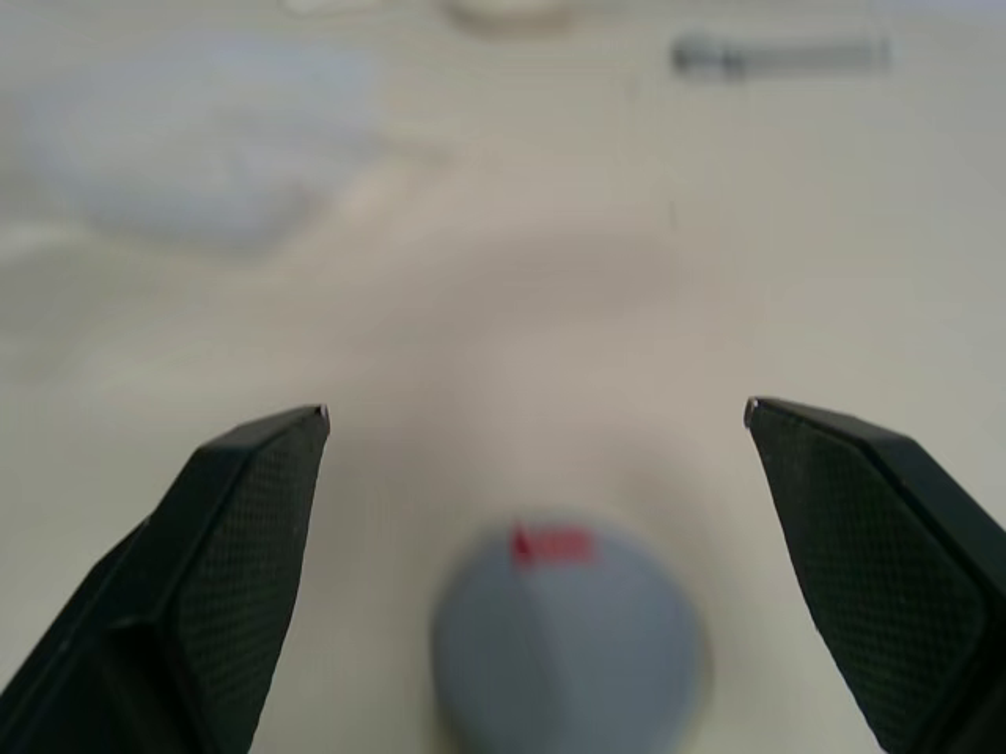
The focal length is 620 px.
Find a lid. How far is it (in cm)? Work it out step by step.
Pixel: (565, 647)
Edge pixels: (431, 636), (703, 636)
Size in pixels = 703 - 431 = 272 px
Physical size ≈ 5.1 cm
Distance = focal length × physical size / size in pixels = 620 × 5.1 / 272 = 11.6 cm
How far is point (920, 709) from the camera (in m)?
0.06
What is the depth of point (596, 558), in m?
0.13
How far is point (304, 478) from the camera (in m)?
0.09
